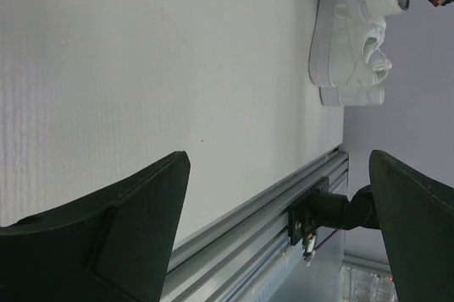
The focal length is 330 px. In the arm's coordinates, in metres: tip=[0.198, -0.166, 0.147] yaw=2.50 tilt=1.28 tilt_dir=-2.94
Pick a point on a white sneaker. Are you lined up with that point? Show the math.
White sneaker: at (349, 64)
Where the gripper would land if it went straight down: (83, 141)
Gap right in the image ~ 0.418 m
Gap up in the image ~ 0.077 m
Image right, in the arm's axes = (cos(yaw), sin(yaw)) = (cos(2.50), sin(2.50)) = (-0.801, 0.598)
Image up, in the arm's axes = (-sin(yaw), cos(yaw)) = (-0.598, -0.801)
Move = gap right * image right + gap up * image up = 0.418 * (-0.801, 0.598) + 0.077 * (-0.598, -0.801) = (-0.381, 0.188) m
Target = tip + move = (0.198, -0.166) + (-0.381, 0.188) = (-0.183, 0.022) m
Length of the move = sqrt((-0.381)**2 + 0.188**2) = 0.425 m
Lined up (within 0.02 m)? 0.425 >= 0.02, so no
